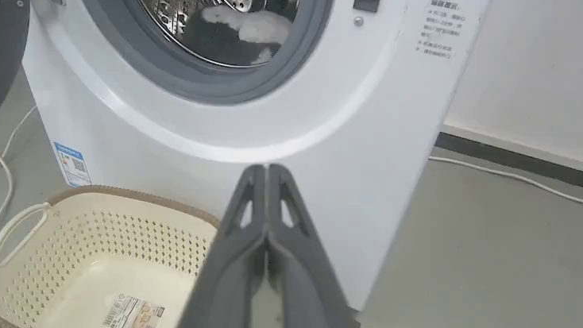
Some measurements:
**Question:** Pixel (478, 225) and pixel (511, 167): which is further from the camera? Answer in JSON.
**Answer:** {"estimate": "pixel (511, 167)"}

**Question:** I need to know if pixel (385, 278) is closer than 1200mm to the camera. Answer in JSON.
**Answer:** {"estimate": true}

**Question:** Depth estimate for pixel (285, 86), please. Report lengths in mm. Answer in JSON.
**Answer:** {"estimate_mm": 447}

